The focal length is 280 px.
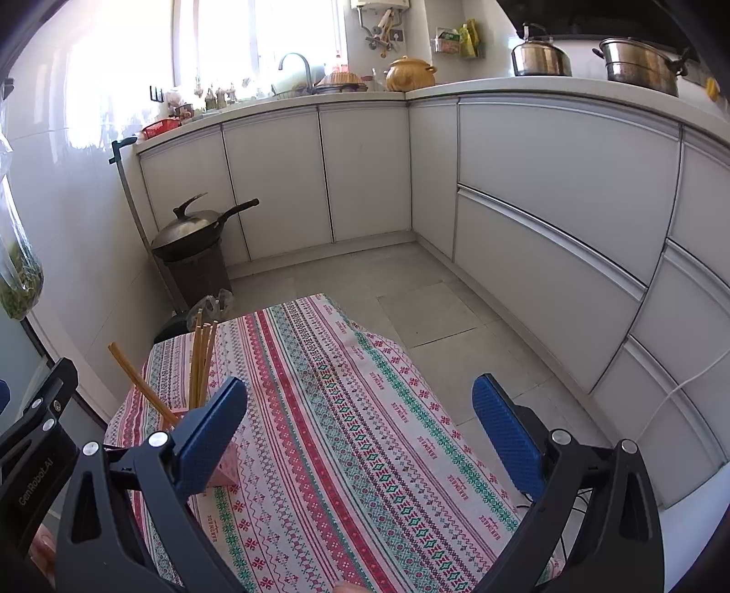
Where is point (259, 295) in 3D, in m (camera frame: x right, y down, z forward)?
(-0.430, -0.024, 1.147)

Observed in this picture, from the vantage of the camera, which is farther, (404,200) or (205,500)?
(404,200)

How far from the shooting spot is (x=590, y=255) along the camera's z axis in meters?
0.46

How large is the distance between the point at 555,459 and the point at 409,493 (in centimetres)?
29.4

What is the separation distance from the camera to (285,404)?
0.41 metres

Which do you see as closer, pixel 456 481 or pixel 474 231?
pixel 456 481

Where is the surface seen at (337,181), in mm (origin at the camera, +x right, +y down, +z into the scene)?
(-98, -525, 1150)

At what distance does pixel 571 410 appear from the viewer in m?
0.57

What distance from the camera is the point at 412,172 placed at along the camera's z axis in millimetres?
1201

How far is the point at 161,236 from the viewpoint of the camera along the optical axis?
0.81m

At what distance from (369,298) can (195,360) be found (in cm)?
85.2

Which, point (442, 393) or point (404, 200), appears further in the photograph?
point (404, 200)

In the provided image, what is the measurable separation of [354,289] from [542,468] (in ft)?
3.59

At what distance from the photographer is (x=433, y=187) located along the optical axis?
106.6cm

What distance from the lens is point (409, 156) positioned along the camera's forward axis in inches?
45.91

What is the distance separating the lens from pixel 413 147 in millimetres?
1111

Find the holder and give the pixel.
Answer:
(224, 470)

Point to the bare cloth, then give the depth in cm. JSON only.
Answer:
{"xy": [346, 438], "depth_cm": 35.8}

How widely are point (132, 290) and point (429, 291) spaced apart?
1.13 meters
